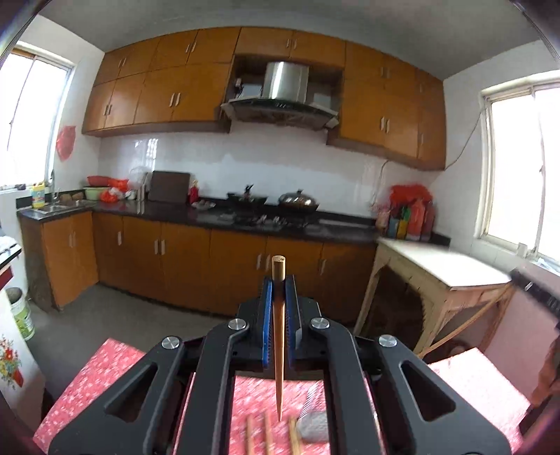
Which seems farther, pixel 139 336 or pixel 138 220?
pixel 138 220

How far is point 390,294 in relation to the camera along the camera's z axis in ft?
4.12

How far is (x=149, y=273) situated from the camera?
1.40 metres

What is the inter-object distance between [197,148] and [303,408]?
1.98 m

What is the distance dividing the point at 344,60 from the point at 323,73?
225mm

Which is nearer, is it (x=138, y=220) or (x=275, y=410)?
(x=275, y=410)

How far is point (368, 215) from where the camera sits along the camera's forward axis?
76.25 inches

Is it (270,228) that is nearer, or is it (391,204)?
(270,228)

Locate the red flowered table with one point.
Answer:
(116,371)

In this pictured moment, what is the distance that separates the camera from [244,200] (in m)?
1.47

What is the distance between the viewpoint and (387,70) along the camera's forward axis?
131.6cm

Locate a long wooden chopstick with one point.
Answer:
(278,333)

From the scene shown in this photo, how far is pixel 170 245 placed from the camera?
1.36 m

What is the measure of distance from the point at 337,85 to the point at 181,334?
7.361 feet

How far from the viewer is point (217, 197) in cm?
186.2

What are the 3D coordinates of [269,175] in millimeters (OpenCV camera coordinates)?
(-88, -448, 1842)

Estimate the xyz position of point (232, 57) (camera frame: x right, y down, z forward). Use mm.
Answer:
(-371, -1334, 1280)

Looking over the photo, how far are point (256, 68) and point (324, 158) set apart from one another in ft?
3.38

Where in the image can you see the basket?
[313, 420]

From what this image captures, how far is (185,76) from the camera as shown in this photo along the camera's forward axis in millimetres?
1294
